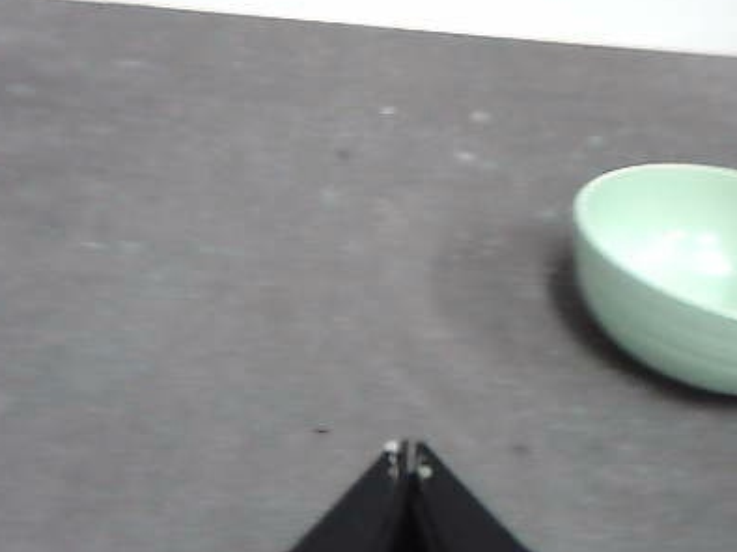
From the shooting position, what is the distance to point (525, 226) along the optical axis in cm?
45.7

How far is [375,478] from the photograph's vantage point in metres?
0.116

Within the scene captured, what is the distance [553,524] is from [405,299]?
0.138 m

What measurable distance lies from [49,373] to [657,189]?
0.277 meters

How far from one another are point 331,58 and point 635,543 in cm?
48.3

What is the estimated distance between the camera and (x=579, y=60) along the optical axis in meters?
0.713

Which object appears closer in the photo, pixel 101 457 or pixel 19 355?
pixel 101 457

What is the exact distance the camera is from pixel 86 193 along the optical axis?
0.448m

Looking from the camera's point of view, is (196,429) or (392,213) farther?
(392,213)

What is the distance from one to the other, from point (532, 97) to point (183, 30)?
0.284m

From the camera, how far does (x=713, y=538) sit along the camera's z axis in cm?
27.6

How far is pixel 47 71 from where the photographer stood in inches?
23.34

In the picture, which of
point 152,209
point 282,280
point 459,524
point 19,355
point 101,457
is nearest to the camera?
point 459,524

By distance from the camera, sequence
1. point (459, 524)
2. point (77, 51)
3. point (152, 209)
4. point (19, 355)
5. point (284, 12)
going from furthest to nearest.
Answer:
point (284, 12), point (77, 51), point (152, 209), point (19, 355), point (459, 524)

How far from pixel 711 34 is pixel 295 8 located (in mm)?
369

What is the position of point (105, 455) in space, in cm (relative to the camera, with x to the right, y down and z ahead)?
(-8.9, 6.1, 28.9)

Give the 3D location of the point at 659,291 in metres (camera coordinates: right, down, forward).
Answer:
(0.106, 0.006, 0.303)

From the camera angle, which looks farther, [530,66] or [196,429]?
[530,66]

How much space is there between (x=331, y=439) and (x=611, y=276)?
12.3 centimetres

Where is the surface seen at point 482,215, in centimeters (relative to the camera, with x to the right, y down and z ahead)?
(6.3, -3.3, 46.3)

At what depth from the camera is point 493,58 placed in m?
0.699

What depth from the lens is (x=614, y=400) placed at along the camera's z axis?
335 millimetres

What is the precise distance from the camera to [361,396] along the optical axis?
1.066 ft
